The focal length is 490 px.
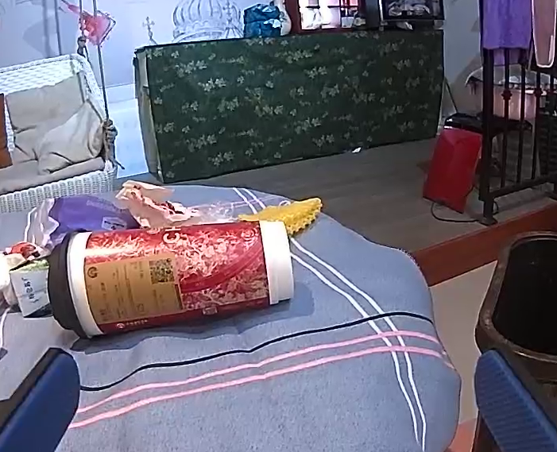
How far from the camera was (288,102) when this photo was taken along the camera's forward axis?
2.73m

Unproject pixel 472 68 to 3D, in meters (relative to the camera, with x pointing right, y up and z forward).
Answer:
(1.235, 0.998, 2.835)

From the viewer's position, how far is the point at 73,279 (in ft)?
1.22

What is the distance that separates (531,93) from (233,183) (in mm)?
1507

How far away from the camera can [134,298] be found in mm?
385

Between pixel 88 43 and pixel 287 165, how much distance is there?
4.556ft

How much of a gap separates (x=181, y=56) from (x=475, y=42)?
1805mm

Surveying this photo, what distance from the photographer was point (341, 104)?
2856 millimetres

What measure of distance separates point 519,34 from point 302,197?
3.910ft

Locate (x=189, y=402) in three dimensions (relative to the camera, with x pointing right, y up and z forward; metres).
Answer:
(-0.063, -0.125, 0.328)

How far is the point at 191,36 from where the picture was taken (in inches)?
111.23

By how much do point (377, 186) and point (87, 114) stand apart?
1.35 meters

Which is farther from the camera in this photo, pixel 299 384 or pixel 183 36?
pixel 183 36

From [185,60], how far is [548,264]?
7.322ft

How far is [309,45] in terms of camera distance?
268.6cm

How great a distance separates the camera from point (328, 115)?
9.340ft

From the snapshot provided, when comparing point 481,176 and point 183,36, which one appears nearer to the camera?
point 481,176

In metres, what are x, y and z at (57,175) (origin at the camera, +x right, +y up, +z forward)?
(-0.806, 0.183, 1.655)

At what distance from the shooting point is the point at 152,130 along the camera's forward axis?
2566 millimetres

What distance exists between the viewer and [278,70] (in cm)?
265.8

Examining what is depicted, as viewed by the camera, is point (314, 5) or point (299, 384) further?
point (314, 5)

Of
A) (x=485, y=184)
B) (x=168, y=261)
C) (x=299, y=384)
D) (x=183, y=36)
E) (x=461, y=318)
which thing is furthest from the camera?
(x=183, y=36)

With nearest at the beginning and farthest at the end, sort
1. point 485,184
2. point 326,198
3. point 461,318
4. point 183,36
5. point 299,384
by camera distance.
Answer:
point 299,384 → point 461,318 → point 485,184 → point 326,198 → point 183,36
